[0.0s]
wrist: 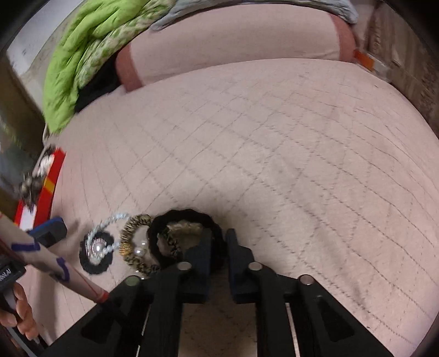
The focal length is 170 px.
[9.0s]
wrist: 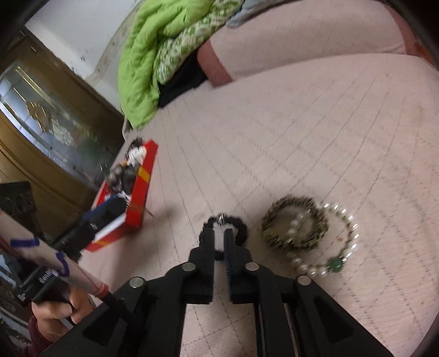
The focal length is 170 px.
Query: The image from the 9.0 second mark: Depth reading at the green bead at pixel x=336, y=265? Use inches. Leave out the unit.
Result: 3.9
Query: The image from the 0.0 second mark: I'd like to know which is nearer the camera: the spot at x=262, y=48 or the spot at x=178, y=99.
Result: spot at x=178, y=99
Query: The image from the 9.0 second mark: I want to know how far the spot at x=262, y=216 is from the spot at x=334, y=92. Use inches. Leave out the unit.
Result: 9.4
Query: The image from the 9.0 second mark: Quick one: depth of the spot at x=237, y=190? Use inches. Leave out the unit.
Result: 8.2
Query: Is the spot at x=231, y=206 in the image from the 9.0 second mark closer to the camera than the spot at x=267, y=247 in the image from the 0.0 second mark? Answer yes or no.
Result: No
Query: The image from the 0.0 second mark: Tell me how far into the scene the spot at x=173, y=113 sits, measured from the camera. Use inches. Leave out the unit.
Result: 9.6
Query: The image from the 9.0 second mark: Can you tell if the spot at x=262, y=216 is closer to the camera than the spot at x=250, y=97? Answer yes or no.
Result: Yes
